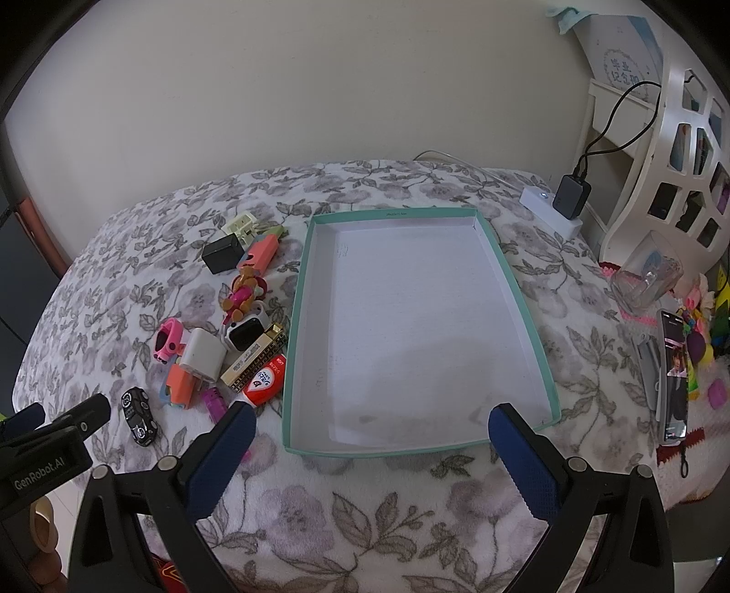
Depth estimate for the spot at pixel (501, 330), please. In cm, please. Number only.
27.2
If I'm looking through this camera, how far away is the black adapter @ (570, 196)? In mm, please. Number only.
320
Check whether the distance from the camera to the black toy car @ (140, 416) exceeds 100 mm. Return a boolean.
True
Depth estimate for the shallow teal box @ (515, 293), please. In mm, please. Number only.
274
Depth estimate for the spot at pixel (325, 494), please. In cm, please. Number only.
19.7
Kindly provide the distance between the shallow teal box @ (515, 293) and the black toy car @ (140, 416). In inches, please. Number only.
16.9
